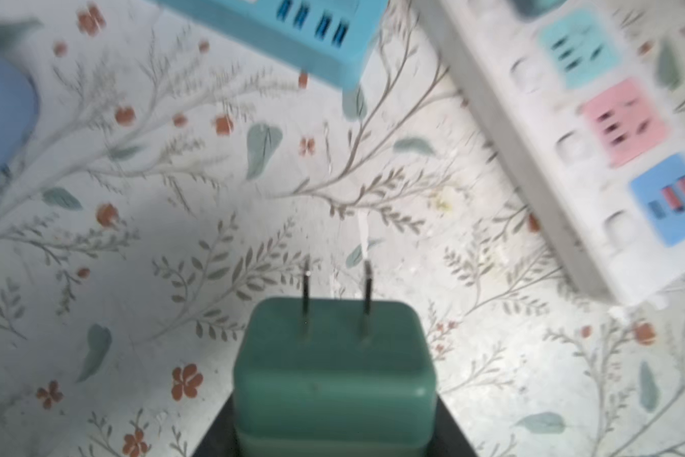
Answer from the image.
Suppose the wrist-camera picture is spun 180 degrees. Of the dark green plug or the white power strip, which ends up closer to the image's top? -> The dark green plug
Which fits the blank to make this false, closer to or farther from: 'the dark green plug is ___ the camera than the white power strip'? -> Farther from
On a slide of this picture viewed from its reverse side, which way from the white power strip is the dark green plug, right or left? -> Right
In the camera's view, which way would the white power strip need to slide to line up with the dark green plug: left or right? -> Left
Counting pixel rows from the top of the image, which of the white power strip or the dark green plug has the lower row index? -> The white power strip
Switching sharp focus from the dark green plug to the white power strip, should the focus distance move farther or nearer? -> Farther
